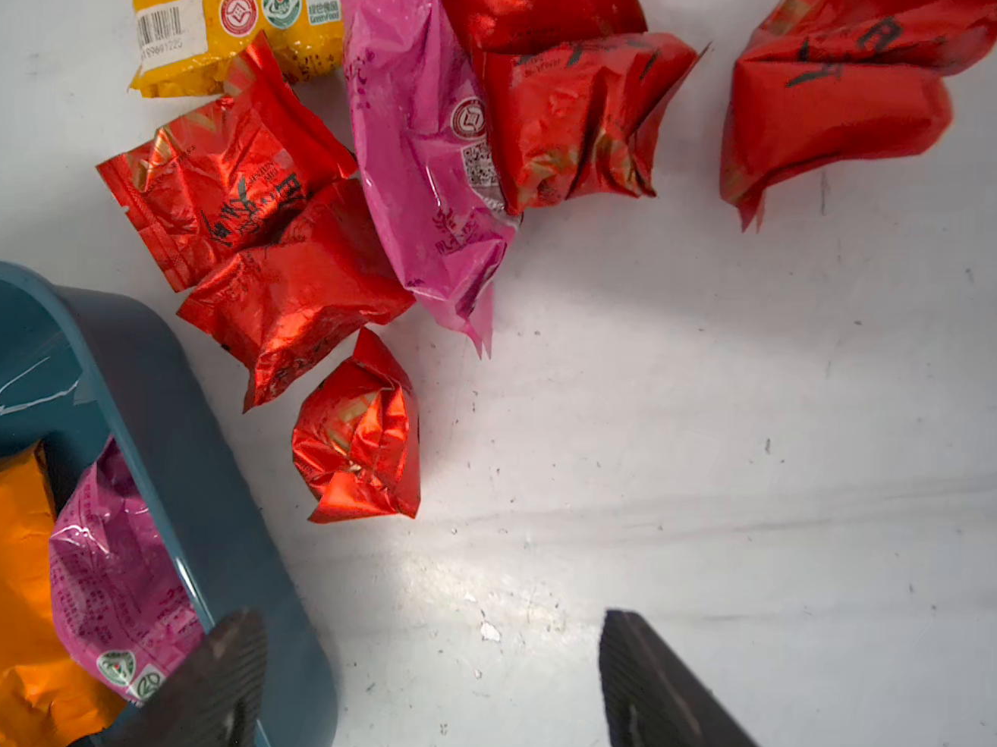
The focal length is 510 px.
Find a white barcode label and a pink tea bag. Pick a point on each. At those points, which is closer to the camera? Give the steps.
White barcode label: at (171, 25), depth ≈ 19.4 cm
Pink tea bag: at (418, 111), depth ≈ 16.1 cm
Comparison: 16.1 < 19.4
Closer: pink tea bag
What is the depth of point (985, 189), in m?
0.162
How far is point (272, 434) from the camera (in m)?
0.227
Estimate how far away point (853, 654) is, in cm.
17.7
